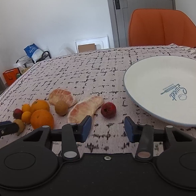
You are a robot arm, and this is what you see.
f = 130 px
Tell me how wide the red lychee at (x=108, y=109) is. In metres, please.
0.024 m
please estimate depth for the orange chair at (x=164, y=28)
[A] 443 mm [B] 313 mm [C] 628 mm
C
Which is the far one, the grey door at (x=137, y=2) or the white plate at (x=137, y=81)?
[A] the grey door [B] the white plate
A
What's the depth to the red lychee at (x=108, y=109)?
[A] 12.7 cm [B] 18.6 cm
B
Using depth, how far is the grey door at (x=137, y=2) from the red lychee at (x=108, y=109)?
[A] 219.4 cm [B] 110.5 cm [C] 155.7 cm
C
